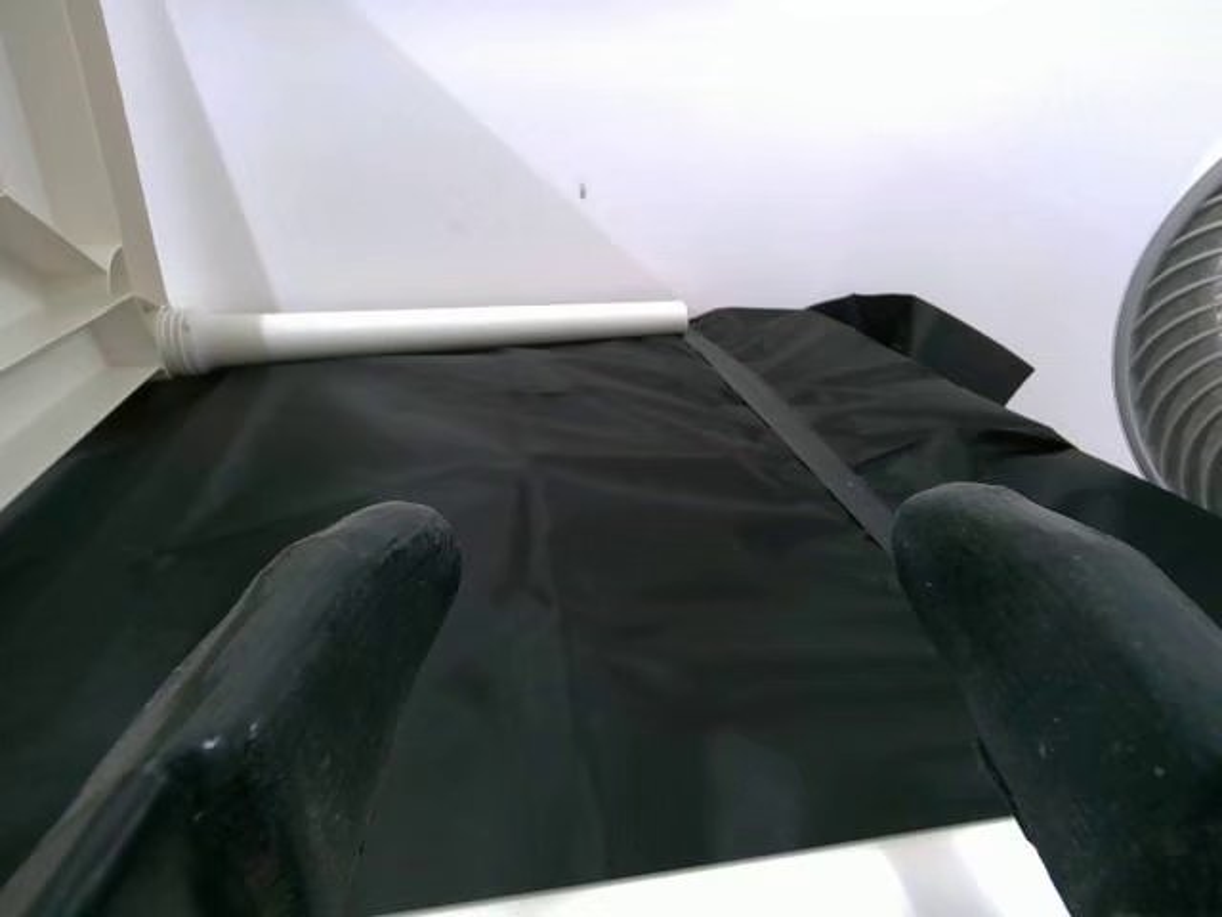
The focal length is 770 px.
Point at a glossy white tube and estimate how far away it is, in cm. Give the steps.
Pixel: (201, 342)
Endpoints: (159, 342), (671, 332)
Size in the image = √((671 - 159)² + (342 - 332)²) = 512 px
Real size ≈ 37.8 cm
Distance from the camera = focal length × real size / size in the image = 770 × 37.8 / 512 = 56.8 cm
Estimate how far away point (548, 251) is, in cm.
62.7
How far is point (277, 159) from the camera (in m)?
0.566
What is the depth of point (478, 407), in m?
0.461
